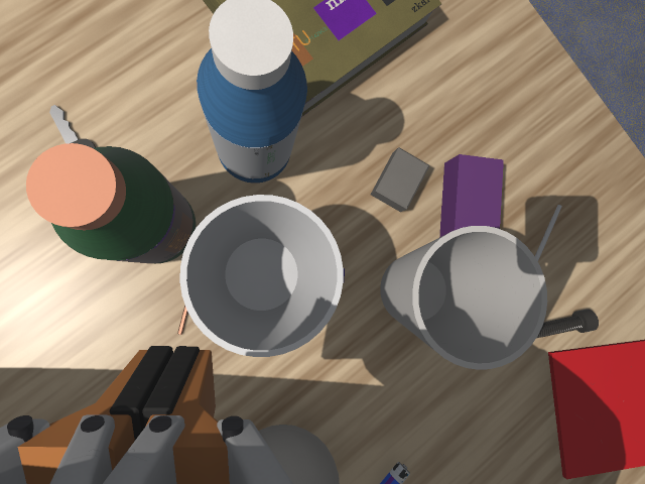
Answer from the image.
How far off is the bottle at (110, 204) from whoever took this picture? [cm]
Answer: The depth is 16.5 centimeters.
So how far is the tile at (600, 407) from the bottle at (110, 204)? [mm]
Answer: They're about 346 millimeters apart.
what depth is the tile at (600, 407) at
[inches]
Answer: That's 13.0 inches.
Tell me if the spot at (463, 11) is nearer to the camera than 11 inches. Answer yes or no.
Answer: no
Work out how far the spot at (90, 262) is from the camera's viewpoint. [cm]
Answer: Approximately 29.2 centimeters.
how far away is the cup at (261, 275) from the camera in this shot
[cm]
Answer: I'd say 30.2 centimeters.
